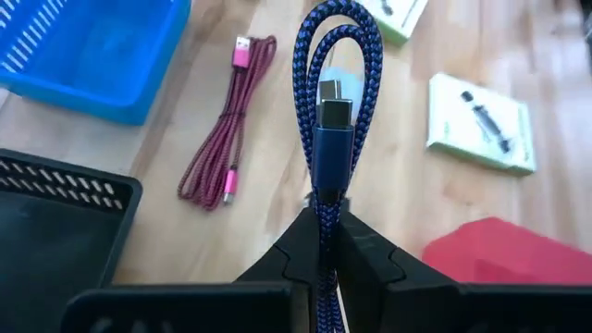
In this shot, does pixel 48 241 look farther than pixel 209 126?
No

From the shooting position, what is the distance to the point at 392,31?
12.76 inches

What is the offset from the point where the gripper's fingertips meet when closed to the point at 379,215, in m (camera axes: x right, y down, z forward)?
(0.060, 0.021, 0.151)

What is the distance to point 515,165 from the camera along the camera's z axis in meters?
0.300

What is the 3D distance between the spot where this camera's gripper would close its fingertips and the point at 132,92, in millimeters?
148

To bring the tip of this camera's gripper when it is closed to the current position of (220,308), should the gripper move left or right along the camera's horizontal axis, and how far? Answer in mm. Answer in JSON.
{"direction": "left", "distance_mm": 19}

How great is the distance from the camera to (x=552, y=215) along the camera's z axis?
0.309 metres

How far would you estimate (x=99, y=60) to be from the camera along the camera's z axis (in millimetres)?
240

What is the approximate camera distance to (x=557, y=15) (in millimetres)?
431

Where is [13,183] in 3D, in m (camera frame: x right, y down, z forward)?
(-0.179, 0.009, 0.186)

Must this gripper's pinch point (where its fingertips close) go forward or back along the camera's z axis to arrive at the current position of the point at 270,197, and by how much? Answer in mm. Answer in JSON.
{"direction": "forward", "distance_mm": 132}

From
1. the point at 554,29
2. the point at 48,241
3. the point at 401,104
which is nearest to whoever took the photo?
the point at 48,241

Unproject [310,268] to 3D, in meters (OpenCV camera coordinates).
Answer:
(0.002, 0.021, 0.063)

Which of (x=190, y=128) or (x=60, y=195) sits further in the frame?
(x=190, y=128)

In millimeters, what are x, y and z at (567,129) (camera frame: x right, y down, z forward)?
(325, -48, 358)

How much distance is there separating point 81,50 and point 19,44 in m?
0.037

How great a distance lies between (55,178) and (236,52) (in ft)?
0.533

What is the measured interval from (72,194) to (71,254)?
4.0 centimetres

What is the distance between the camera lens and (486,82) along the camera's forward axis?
1.147ft

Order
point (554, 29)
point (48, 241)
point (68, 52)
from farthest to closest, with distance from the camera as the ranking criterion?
point (554, 29)
point (68, 52)
point (48, 241)

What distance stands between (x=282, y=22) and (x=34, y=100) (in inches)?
8.68

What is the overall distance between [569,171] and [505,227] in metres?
0.198

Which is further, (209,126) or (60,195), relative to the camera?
(209,126)

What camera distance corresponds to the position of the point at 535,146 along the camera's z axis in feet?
1.101

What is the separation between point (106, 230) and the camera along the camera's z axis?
7.94 inches

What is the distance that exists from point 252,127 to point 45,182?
145 millimetres

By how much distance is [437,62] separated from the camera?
0.340 metres
